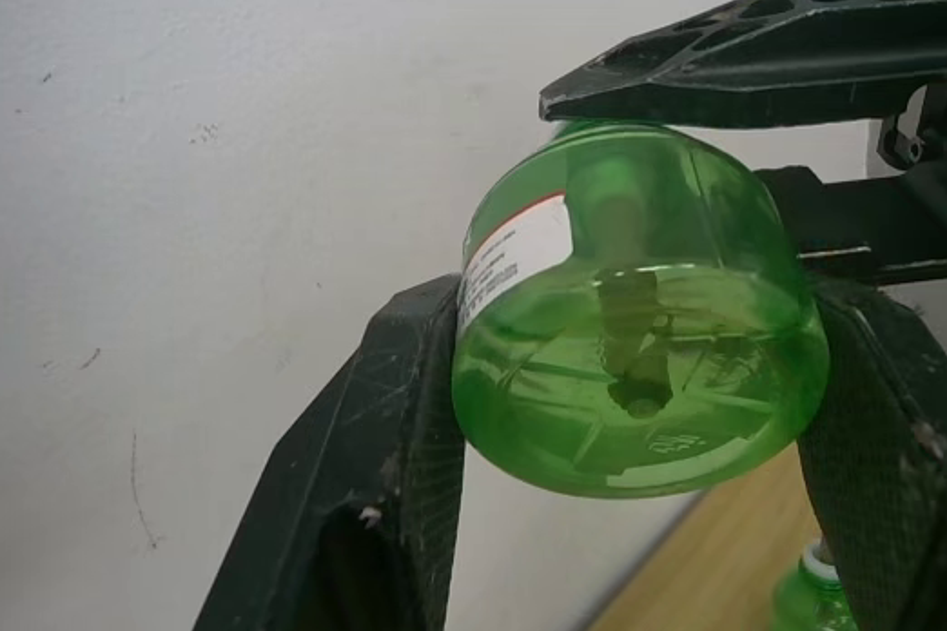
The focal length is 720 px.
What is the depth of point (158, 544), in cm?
17.8
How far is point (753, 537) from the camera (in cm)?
38.7
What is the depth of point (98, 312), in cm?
16.3
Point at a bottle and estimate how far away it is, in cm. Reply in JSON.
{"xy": [641, 356], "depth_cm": 7.4}
